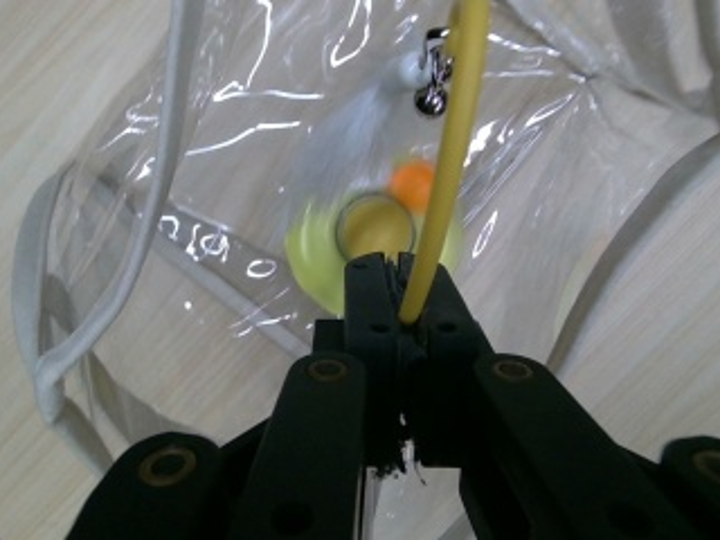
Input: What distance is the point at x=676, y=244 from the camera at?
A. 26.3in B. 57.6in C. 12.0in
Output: C
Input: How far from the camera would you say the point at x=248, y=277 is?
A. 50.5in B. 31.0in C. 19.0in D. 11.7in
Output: D
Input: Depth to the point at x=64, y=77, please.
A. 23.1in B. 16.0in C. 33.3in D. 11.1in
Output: D
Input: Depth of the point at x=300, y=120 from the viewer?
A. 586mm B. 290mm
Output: B
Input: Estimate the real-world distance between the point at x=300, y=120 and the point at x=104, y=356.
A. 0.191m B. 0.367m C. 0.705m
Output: A
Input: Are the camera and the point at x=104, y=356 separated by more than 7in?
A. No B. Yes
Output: B
